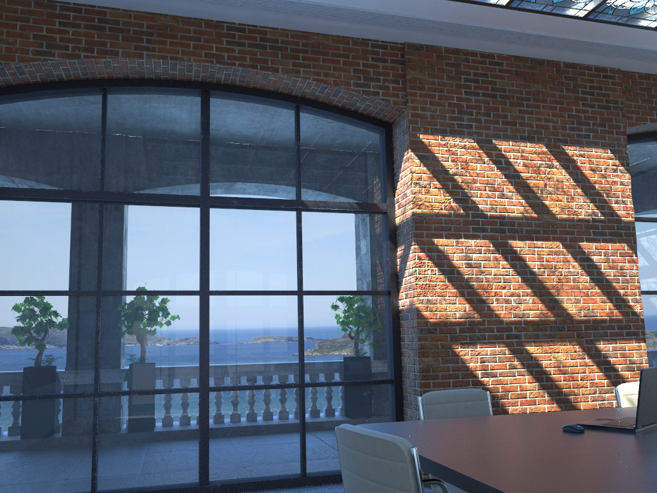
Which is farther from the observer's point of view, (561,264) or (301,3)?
(561,264)

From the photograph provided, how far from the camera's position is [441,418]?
3.45 meters

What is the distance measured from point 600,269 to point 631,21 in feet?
7.45

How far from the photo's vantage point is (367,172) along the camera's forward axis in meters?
5.56

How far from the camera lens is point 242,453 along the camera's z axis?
4.91 m

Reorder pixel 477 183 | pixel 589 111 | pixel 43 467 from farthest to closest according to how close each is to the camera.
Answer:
1. pixel 589 111
2. pixel 477 183
3. pixel 43 467

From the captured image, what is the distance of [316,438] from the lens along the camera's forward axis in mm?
5099

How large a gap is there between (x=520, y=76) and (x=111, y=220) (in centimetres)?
410

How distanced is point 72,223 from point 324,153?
2.34 m

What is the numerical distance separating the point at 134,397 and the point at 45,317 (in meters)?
0.97

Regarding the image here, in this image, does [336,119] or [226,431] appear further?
[336,119]

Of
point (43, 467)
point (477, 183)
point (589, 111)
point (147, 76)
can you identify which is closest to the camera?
point (43, 467)

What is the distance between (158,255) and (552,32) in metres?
4.09

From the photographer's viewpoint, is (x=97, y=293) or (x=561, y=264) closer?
(x=97, y=293)

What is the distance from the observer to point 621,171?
5777 mm

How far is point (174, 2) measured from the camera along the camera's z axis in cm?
462

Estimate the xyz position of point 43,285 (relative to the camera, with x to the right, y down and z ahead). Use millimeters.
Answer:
(-2344, 138, 4673)

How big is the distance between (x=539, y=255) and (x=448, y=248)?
95 centimetres

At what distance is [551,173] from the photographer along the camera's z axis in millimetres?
5547

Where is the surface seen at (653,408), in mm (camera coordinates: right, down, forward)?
(1490, 639, 2607)

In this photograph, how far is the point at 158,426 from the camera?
15.6ft

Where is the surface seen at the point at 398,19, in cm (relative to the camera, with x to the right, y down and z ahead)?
(60, -216, 492)

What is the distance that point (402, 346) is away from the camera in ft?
17.3
